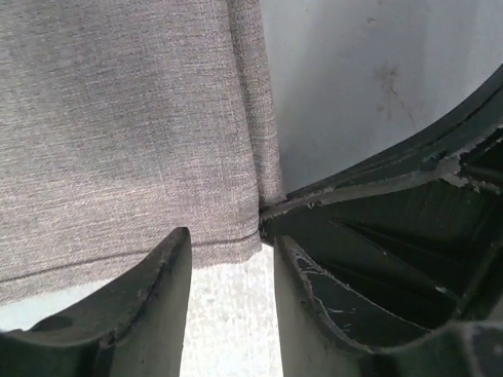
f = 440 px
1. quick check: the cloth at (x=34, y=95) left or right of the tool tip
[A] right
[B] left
B
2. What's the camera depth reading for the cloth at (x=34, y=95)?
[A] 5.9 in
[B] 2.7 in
A
